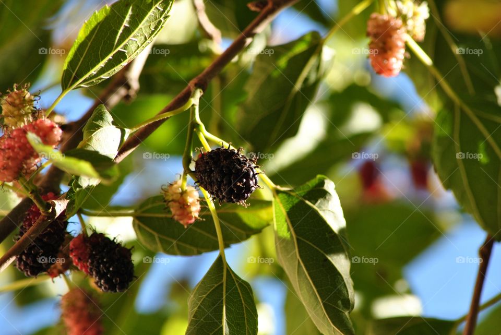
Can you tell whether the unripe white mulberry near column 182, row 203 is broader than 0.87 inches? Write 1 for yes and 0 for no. 0
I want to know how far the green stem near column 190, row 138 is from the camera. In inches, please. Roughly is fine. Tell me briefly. 9 inches from the camera.
